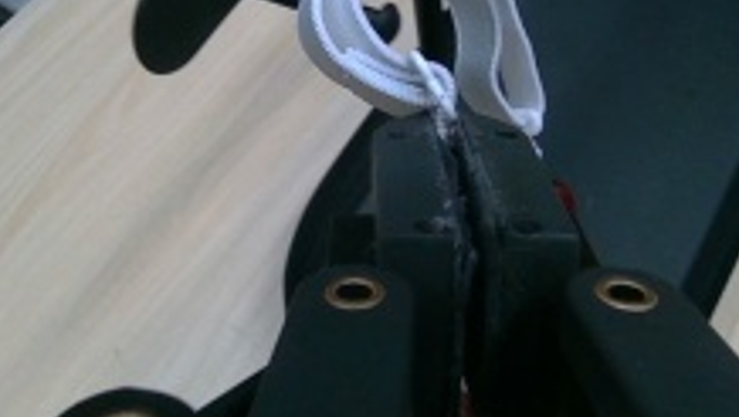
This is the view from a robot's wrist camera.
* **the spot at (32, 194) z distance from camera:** 36.7 cm
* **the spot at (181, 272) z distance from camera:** 33.5 cm
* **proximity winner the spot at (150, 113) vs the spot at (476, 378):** the spot at (476, 378)
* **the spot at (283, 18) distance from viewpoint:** 39.0 cm
